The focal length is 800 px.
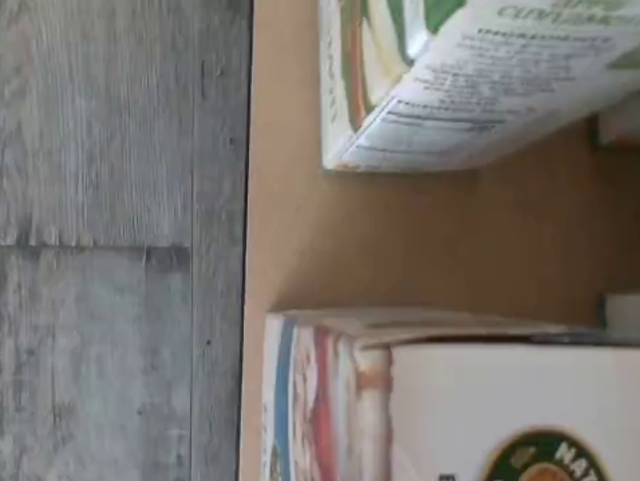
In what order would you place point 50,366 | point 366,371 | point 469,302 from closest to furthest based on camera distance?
1. point 366,371
2. point 469,302
3. point 50,366

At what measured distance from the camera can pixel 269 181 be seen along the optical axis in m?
0.323

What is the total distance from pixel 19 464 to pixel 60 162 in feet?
0.481

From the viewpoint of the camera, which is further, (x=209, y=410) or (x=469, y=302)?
(x=209, y=410)

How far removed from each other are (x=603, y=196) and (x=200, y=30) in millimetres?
208

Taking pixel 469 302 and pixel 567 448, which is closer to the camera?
pixel 567 448

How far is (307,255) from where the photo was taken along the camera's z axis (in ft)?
1.052

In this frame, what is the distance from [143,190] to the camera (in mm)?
398

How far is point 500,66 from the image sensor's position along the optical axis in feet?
0.558

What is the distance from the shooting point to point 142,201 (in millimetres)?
397

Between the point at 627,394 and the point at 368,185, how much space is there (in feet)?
0.687

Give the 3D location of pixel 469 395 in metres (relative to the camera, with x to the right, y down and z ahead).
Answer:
(0.022, 0.023, 0.118)

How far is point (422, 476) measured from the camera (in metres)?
0.116

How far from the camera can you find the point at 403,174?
326mm

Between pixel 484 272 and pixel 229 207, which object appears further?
pixel 229 207

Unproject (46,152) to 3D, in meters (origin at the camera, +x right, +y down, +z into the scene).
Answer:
(-0.134, -0.043, 0.395)

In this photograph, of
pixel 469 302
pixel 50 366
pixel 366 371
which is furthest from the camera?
pixel 50 366

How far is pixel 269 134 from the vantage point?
0.324 metres

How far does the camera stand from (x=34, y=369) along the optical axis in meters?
0.386

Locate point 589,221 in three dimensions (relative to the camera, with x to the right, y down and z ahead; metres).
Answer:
(0.110, -0.007, 0.332)

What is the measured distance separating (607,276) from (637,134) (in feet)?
0.193

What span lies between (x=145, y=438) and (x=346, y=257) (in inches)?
5.78

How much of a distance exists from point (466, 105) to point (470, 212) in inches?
5.08
